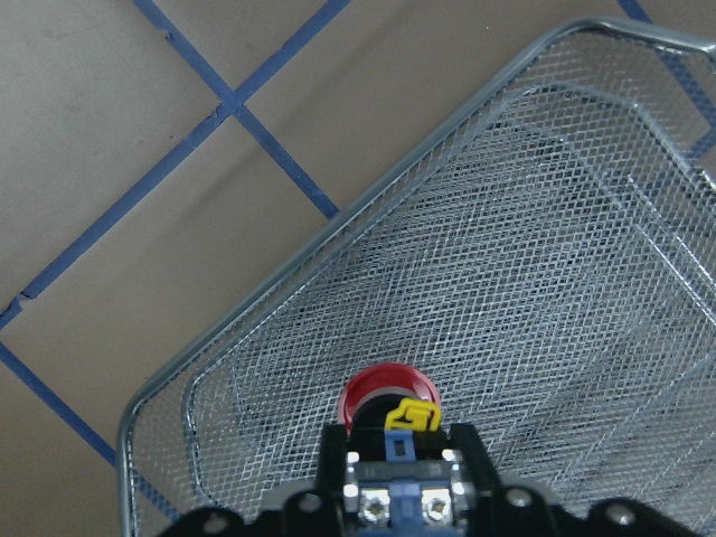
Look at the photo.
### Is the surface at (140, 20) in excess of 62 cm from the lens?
no

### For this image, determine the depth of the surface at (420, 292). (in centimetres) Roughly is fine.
I'd estimate 35 cm.

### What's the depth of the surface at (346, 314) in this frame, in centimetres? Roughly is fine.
It's about 35 cm away.

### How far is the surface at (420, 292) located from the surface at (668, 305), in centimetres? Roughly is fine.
My estimate is 17 cm.

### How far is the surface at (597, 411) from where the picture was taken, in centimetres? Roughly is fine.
That's 36 cm.

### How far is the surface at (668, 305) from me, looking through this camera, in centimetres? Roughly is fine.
The surface at (668, 305) sits about 36 cm away.

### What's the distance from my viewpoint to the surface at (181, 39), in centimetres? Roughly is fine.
Close to 34 cm.

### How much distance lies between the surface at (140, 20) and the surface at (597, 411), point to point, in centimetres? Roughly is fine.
Estimated: 40 cm.

